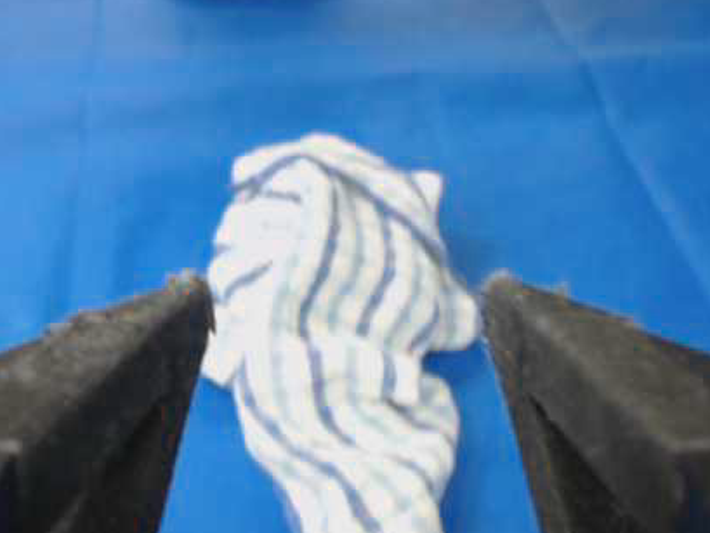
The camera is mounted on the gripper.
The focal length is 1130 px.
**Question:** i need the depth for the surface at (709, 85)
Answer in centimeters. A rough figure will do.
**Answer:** 64 cm

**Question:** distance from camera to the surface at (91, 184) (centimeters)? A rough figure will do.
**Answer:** 57 cm

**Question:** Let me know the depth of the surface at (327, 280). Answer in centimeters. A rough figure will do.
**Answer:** 42 cm

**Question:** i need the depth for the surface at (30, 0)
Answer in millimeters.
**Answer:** 756 mm

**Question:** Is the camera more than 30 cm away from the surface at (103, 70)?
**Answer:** yep

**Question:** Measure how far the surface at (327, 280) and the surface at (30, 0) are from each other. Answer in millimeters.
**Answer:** 436 mm

